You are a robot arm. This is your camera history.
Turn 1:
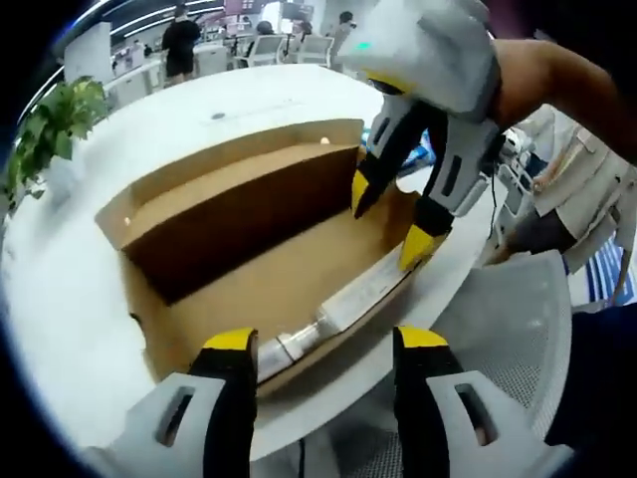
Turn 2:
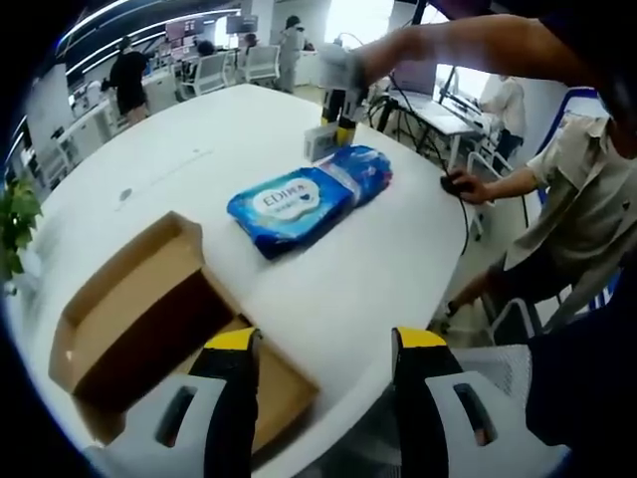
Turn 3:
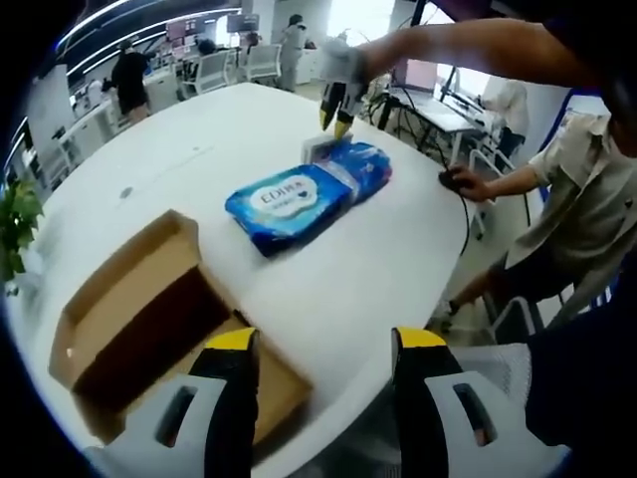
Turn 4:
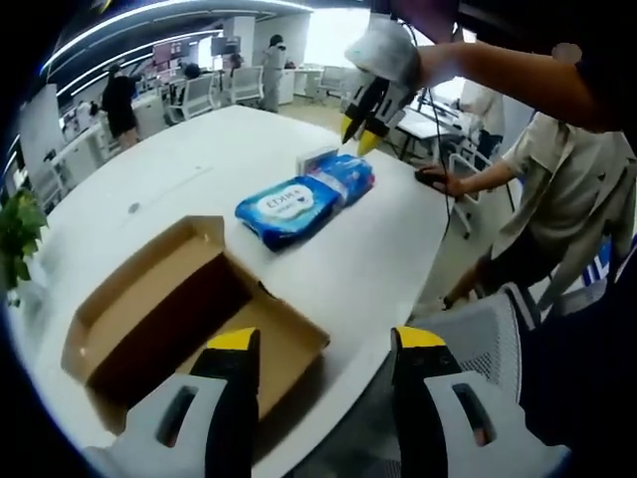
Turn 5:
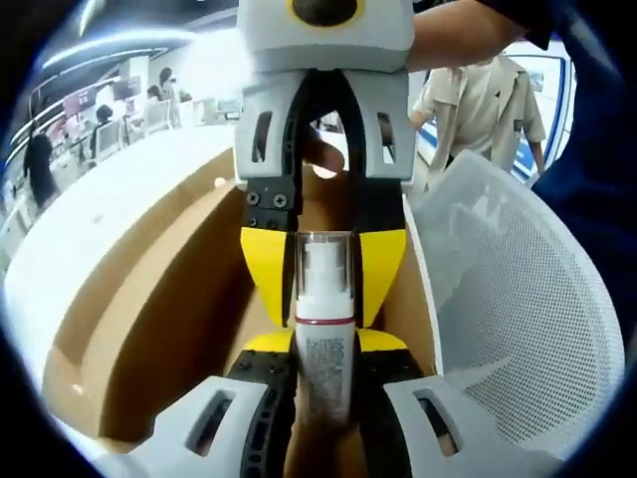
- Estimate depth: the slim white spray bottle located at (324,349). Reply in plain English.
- Seen from the camera, the slim white spray bottle located at (324,349) lies at a depth of 8.3 cm.
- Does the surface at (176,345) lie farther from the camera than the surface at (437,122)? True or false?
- false
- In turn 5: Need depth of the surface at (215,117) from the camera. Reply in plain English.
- The z-distance from the camera to the surface at (215,117) is 357.8 cm.
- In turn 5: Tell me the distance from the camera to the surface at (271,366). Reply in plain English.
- The surface at (271,366) is at a depth of 6.8 cm.
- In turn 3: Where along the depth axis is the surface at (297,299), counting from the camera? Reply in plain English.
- Seen from the camera, the surface at (297,299) lies at a depth of 25.9 cm.
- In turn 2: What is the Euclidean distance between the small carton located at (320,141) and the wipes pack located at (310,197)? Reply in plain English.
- Measured point to point, the small carton located at (320,141) and the wipes pack located at (310,197) are 11.3 cm apart.
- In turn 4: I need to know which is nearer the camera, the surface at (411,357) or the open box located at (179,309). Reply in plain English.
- In the depth comparison of the surface at (411,357) and the open box located at (179,309), the closer one is the surface at (411,357).
